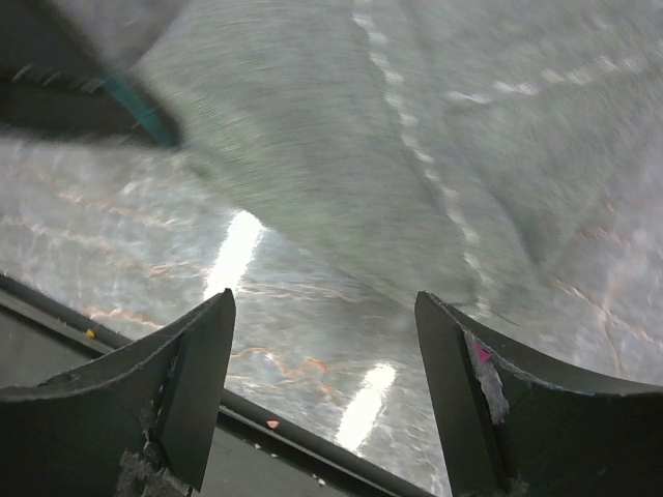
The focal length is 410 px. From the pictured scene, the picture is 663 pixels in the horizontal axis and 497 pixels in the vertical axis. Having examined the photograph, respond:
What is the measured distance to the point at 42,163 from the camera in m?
0.244

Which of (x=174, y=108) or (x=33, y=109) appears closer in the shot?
(x=33, y=109)

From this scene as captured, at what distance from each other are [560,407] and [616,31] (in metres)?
0.226

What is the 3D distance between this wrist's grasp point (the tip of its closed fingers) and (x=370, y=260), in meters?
0.081

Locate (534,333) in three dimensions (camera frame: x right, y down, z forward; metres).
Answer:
(0.112, 0.046, 0.220)

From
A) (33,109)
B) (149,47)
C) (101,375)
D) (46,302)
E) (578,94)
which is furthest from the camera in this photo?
(46,302)

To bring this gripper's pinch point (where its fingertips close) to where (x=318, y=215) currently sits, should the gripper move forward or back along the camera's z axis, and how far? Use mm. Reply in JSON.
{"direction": "forward", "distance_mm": 76}

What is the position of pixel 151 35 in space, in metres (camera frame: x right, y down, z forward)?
(-0.102, -0.123, 0.230)

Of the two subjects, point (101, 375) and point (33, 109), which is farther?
point (33, 109)

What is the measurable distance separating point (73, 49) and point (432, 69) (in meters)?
0.168

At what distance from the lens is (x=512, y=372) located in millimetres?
78

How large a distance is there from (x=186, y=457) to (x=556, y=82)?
0.766 ft

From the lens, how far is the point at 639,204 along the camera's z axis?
209 mm

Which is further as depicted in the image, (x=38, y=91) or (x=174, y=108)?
(x=174, y=108)

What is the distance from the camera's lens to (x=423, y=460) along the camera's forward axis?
234 mm

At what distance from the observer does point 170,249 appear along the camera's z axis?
0.239 metres

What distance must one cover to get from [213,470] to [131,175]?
0.186 meters

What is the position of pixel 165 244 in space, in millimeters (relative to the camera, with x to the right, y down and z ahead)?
(-98, -3, 240)

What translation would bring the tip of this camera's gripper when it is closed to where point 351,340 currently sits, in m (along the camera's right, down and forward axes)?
(0.015, 0.031, 0.083)

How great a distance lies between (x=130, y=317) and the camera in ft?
0.808

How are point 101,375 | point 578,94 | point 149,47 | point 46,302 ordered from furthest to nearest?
1. point 46,302
2. point 149,47
3. point 578,94
4. point 101,375

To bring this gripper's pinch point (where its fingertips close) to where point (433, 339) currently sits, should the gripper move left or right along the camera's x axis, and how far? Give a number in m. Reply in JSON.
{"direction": "right", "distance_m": 0.035}

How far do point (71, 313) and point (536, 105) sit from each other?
0.297 metres

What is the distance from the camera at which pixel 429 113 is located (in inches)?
8.52

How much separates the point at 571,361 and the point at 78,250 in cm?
29.4

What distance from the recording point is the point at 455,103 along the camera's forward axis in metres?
0.214

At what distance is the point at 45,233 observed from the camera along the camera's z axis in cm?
24.8
